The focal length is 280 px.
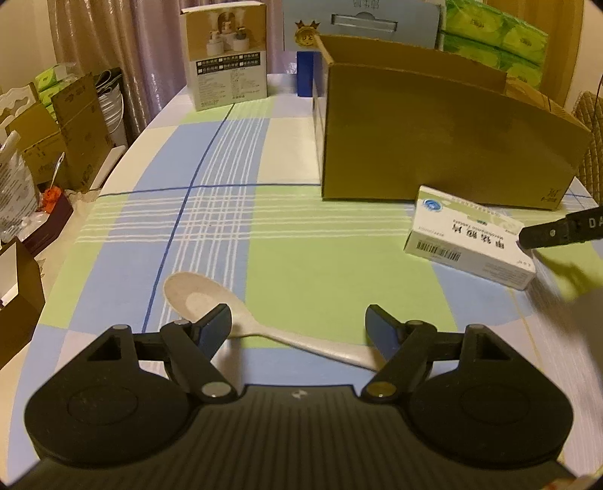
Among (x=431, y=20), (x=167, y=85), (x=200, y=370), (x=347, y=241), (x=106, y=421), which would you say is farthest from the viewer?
(x=167, y=85)

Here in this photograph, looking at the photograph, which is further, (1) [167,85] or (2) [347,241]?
(1) [167,85]

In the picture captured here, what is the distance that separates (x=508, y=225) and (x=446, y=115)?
0.116 m

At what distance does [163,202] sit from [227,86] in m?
0.266

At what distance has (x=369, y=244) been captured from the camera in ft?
0.728

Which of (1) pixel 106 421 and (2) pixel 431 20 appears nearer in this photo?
(1) pixel 106 421

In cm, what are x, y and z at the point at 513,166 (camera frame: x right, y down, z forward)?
(21.6, -7.5, 21.7)

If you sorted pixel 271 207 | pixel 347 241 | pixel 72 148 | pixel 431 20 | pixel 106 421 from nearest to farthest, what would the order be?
pixel 106 421 → pixel 347 241 → pixel 271 207 → pixel 431 20 → pixel 72 148

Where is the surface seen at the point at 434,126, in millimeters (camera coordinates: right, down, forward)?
(107, -91, 193)

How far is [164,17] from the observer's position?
0.863 meters

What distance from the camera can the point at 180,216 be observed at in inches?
9.47

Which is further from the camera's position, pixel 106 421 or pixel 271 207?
pixel 271 207

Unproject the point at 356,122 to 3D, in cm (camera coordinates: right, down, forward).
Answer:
(4.2, -8.8, 19.6)

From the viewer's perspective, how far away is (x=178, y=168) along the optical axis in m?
0.295

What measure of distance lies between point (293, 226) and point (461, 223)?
0.467 ft

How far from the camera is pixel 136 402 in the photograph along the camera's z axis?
1.90 inches

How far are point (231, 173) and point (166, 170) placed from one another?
0.082 m

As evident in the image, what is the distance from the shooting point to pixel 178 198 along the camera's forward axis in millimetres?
258

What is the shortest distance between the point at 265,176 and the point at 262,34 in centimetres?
27.2

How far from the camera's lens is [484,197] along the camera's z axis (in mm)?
248

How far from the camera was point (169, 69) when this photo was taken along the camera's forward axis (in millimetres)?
1101

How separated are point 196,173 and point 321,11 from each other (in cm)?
32.3

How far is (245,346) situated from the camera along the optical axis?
0.160 m
